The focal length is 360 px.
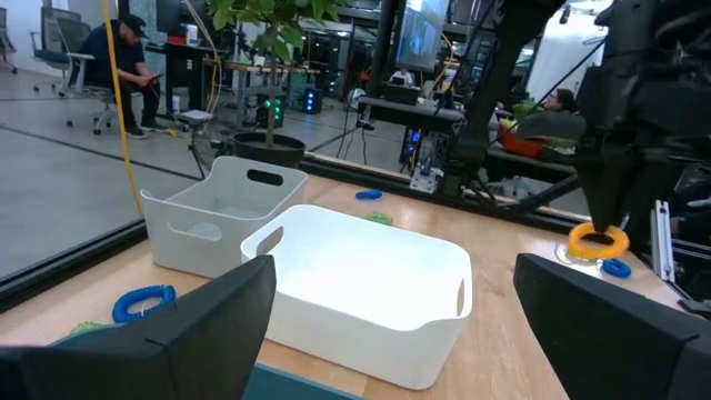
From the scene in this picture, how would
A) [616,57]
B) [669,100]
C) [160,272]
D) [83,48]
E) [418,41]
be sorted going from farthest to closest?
[83,48] > [418,41] > [160,272] > [616,57] > [669,100]

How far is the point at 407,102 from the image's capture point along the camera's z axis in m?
1.16

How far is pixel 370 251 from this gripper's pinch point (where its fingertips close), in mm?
263

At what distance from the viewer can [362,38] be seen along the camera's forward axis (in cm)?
372.5

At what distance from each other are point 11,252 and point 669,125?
2204mm

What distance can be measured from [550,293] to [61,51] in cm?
467.6

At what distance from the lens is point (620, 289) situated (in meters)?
0.08

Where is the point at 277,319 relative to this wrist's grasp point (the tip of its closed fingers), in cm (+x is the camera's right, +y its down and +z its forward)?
(-7.5, 7.2, 17.5)

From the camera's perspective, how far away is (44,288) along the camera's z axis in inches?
12.48

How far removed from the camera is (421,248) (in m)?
0.35

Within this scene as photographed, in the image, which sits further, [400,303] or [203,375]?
[400,303]

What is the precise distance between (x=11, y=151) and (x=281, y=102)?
2359 mm

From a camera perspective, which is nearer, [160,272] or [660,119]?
[660,119]

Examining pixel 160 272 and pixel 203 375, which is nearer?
pixel 203 375

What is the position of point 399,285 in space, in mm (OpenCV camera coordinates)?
(42, 83, 371)

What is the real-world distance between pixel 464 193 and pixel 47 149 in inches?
129.79

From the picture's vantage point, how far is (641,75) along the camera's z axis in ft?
0.96

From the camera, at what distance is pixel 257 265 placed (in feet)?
0.32

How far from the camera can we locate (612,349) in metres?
0.07

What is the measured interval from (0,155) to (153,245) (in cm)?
315.2

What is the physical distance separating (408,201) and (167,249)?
456 millimetres

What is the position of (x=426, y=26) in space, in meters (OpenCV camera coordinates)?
(0.206, -0.543, 1.092)

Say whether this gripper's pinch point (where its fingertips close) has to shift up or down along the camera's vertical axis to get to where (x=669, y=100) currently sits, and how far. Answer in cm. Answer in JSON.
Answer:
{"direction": "up", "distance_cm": 9.9}

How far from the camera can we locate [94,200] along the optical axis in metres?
2.13

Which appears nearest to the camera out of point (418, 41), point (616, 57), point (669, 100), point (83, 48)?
point (669, 100)

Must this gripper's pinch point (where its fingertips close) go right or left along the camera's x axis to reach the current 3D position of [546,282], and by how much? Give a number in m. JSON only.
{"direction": "right", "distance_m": 0.037}

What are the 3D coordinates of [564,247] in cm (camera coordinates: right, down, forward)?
(36.5, 7.6, 63.3)
